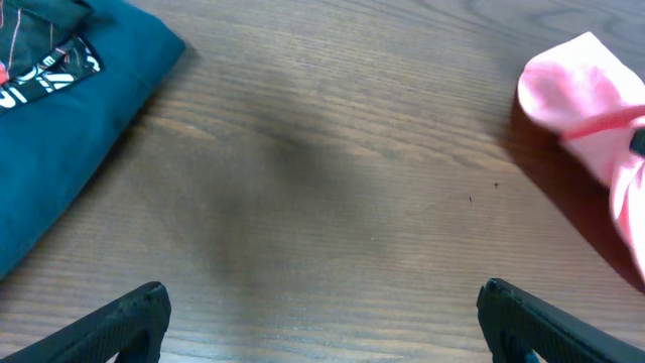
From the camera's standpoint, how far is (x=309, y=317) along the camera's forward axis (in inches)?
10.43

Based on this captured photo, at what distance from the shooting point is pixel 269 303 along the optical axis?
262 mm

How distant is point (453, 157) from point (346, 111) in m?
0.12

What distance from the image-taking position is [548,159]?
377 mm

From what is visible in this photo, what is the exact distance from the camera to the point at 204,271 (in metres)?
0.26

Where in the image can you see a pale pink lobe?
(579, 85)

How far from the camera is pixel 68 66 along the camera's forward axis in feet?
0.67

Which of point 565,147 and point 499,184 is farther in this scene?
point 565,147

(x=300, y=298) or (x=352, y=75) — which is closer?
(x=300, y=298)

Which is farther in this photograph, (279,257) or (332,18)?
(332,18)

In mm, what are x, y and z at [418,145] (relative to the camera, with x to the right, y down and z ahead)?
(99, -38, 346)

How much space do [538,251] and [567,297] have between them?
5.0 centimetres

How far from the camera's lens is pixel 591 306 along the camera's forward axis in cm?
32.2

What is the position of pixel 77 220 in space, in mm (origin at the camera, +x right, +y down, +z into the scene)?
(-195, 30, 254)

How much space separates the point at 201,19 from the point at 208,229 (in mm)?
226

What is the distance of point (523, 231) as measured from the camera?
1.101 ft

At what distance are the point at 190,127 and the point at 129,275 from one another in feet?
0.44

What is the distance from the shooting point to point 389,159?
0.33m
